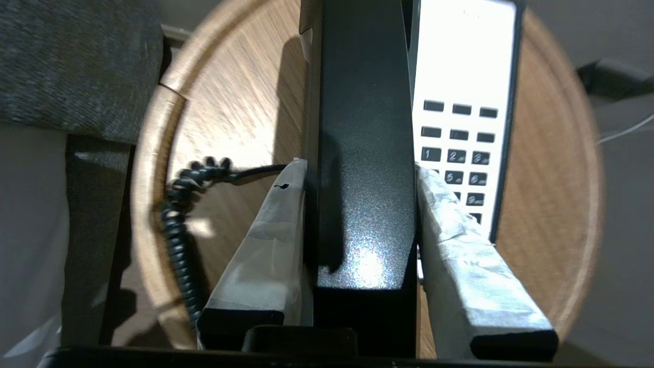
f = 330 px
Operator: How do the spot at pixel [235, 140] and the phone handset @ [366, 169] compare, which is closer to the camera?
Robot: the phone handset @ [366, 169]
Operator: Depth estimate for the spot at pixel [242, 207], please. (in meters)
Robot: 0.241 m
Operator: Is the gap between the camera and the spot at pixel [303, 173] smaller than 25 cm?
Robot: yep
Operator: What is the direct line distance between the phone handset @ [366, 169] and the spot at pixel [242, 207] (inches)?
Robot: 6.4 in
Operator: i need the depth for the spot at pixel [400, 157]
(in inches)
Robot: 4.0 in
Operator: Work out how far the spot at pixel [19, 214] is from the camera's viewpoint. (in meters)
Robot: 0.345 m
